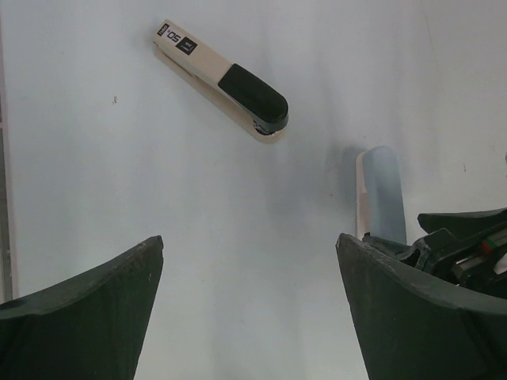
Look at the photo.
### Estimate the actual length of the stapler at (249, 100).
It's about 146 millimeters long.

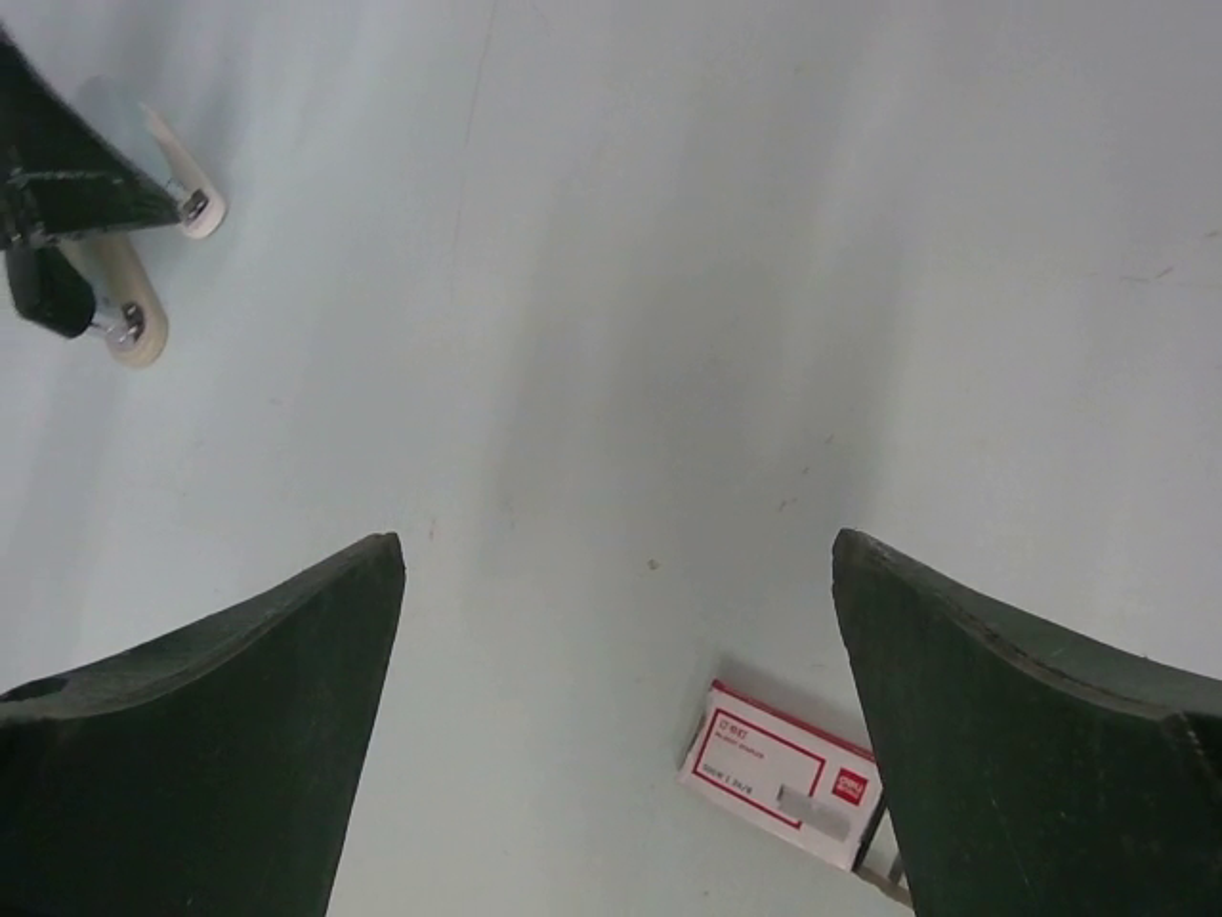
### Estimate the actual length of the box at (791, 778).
It's about 69 millimeters long.

